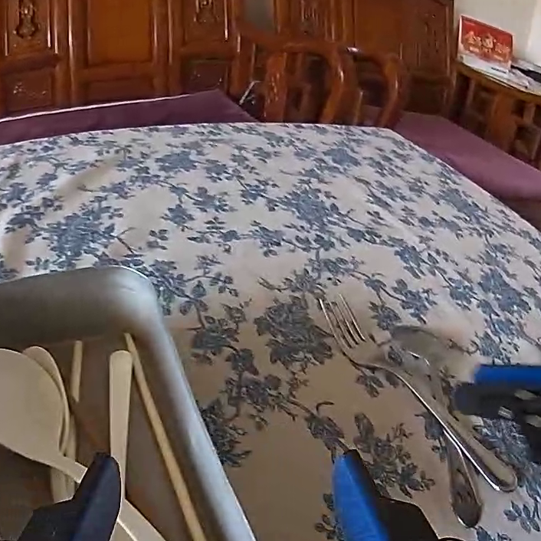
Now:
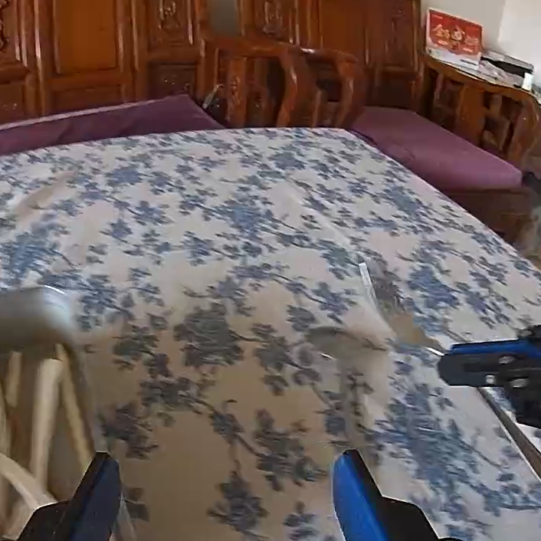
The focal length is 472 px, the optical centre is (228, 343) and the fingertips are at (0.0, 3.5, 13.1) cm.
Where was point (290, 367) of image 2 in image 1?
[382, 367]
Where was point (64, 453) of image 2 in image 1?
[145, 458]
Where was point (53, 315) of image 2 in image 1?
[124, 299]
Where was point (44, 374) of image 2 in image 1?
[113, 367]
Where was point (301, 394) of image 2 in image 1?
[397, 396]
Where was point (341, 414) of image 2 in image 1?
[438, 418]
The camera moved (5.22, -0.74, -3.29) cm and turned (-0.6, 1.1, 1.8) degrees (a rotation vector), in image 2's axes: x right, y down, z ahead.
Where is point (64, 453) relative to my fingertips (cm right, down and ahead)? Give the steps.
Match in image 1: (145, 458)
Lens distortion: too large to triangulate
Estimated depth ≈ 26.7 cm
Right of the camera ≈ -9.8 cm
Down from the camera ≈ 6.6 cm
Offset = (right, down, depth) − fingertips = (-9.8, 6.6, 26.7) − (0.0, 3.5, 13.1) = (-9.8, 3.1, 13.6) cm
Between the fingers? no
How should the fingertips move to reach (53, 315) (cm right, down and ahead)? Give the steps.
Match in image 1: (124, 299)
Lens distortion: too large to triangulate
Estimated depth ≈ 30.8 cm
Right of the camera ≈ -12.0 cm
Down from the camera ≈ -2.0 cm
Offset = (right, down, depth) − fingertips = (-12.0, -2.0, 30.8) − (0.0, 3.5, 13.1) = (-12.0, -5.5, 17.7) cm
Between the fingers? no
